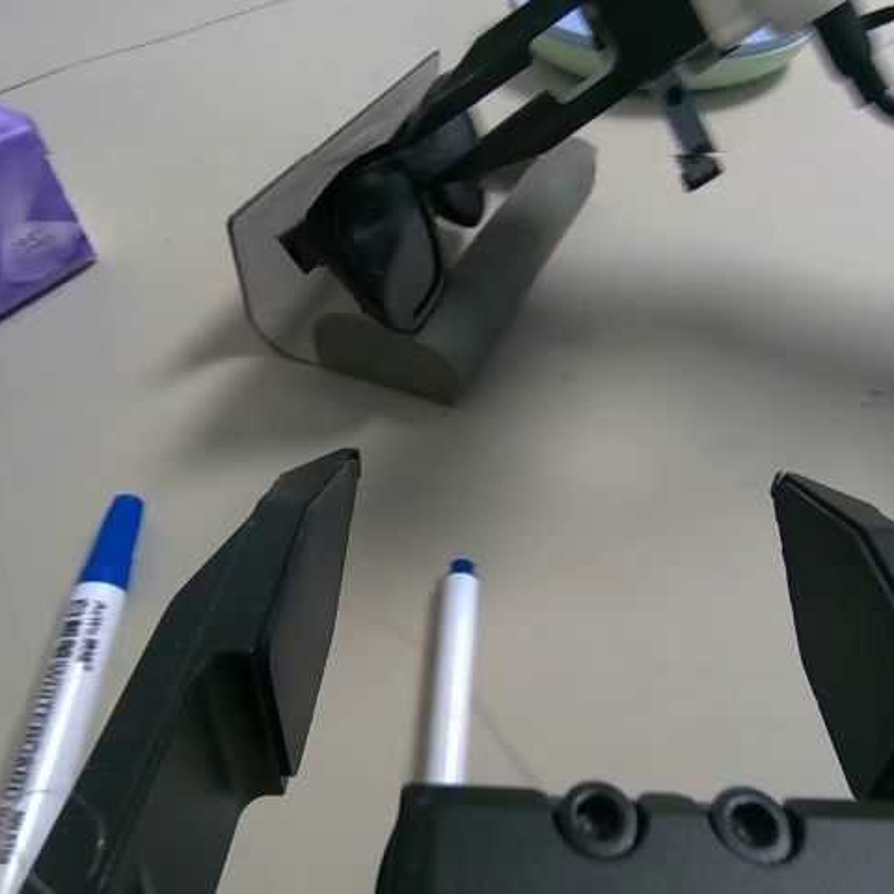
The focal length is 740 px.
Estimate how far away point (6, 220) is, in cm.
27.9
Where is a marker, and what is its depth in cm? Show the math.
Location: (49, 755)
Edge pixels: (36, 689), (94, 709)
Size in the image = √((94 - 36)² + (709 - 689)²) = 61 px
Physical size ≈ 1.5 cm
Distance = focal length · physical size / size in the image = 740 · 1.5 / 61 = 18.2 cm
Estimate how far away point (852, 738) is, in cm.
9.4
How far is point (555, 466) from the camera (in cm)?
24.3
